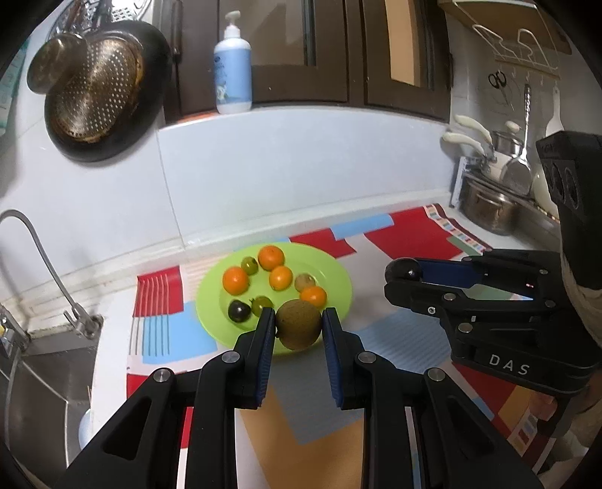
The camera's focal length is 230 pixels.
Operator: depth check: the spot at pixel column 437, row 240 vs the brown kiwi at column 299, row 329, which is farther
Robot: The spot at pixel column 437, row 240
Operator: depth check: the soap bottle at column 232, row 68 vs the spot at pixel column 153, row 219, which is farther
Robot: The spot at pixel column 153, row 219
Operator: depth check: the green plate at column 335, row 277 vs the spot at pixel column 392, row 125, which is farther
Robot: The spot at pixel column 392, row 125
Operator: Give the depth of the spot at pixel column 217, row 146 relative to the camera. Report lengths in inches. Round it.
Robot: 12 inches
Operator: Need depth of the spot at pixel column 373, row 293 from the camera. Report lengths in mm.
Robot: 320 millimeters
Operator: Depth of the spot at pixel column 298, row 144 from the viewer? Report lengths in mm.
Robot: 353 millimeters
